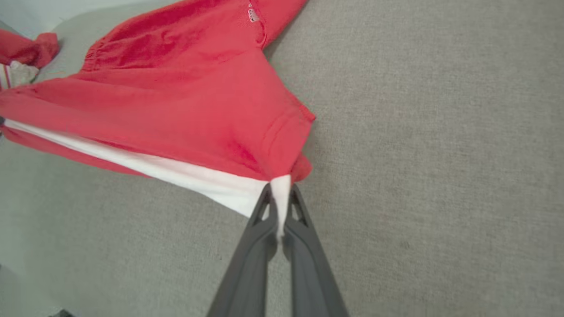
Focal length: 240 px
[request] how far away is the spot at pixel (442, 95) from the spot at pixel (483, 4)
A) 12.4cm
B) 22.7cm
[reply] A) 12.4cm
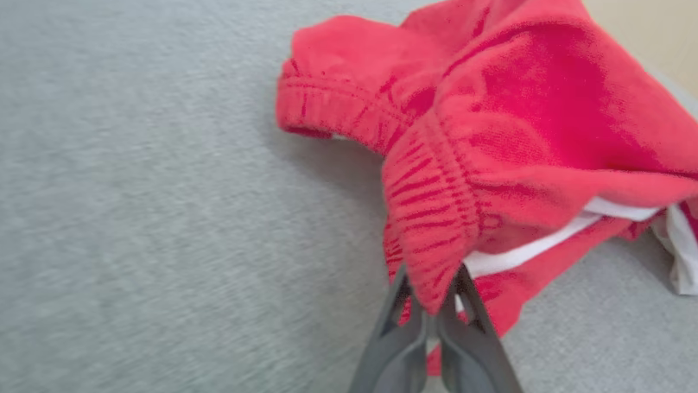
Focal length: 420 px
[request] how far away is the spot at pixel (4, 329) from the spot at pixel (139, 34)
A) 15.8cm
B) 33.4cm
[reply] A) 15.8cm
